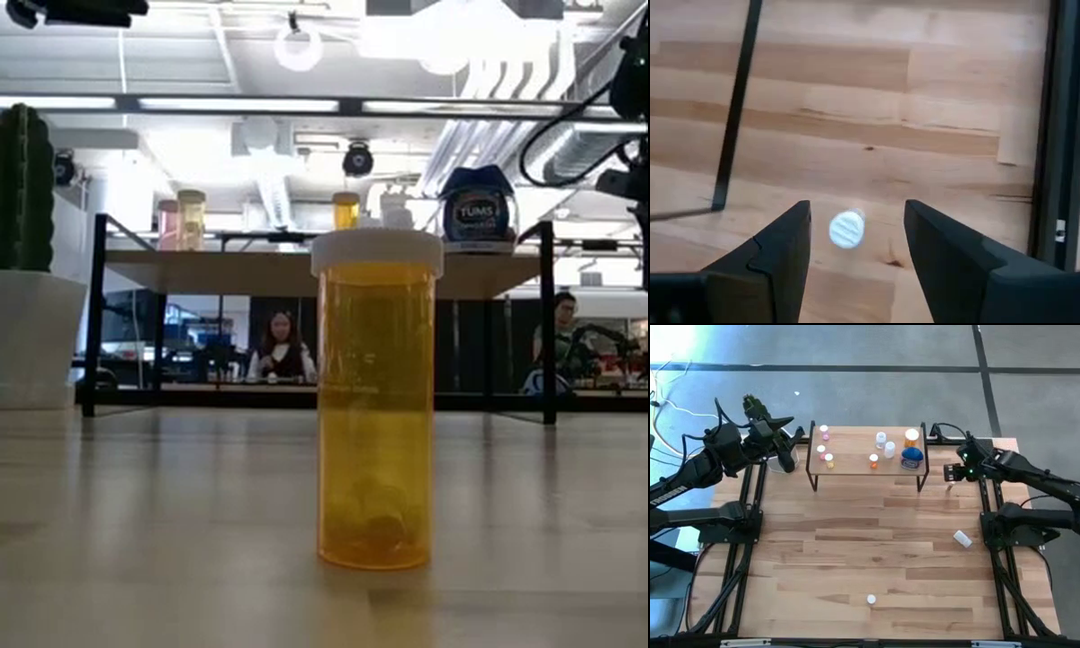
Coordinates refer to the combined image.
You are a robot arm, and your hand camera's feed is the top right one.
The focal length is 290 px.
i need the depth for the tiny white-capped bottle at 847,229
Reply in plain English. It's 22.6 cm away.
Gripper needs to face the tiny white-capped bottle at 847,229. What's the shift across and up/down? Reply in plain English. Shift it 0.1 cm to the left and 7.4 cm down.
